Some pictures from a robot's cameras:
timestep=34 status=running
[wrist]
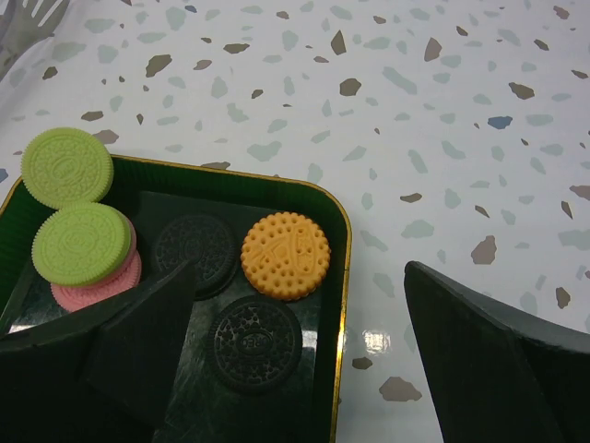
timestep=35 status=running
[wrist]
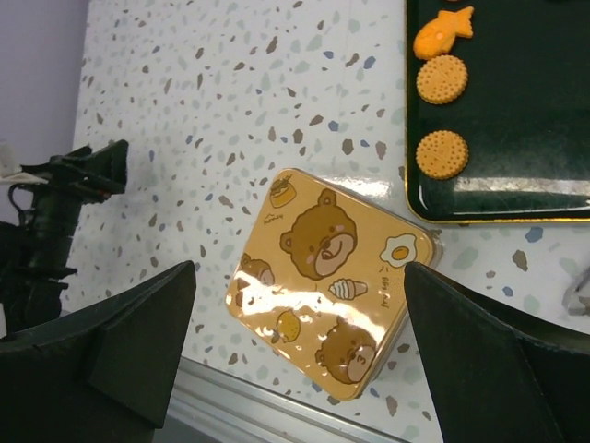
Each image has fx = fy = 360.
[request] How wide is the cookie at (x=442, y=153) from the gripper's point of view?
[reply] About 0.048 metres.
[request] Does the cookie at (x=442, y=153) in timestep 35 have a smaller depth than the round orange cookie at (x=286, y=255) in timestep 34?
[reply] No.
